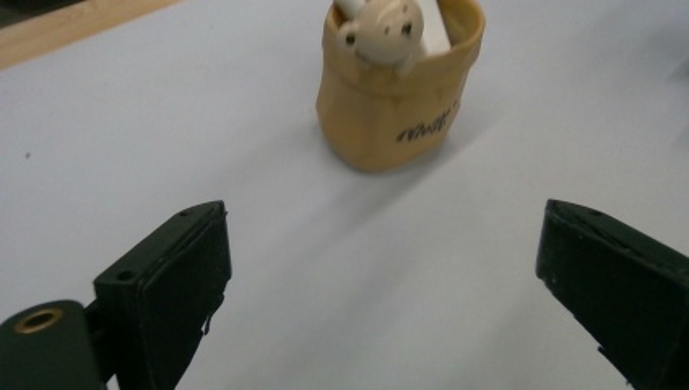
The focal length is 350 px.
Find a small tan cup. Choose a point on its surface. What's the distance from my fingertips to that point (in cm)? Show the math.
Where the fingertips would meet: pixel (376, 215), depth ≈ 11.2 cm
Small tan cup: pixel (389, 114), depth ≈ 17.1 cm
Forward = object depth − fingertip depth = 17.1 − 11.2 = 5.9 cm
Right of the fingertips ≈ 1.2 cm
Down from the fingertips ≈ -4.5 cm
Total distance = √(forward² + right² + down²) = √(5.9² + 1.2² + (-4.5)²) = 7.5 cm
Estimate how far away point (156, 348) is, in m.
0.062
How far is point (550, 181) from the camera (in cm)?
21.3
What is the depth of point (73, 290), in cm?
17.3
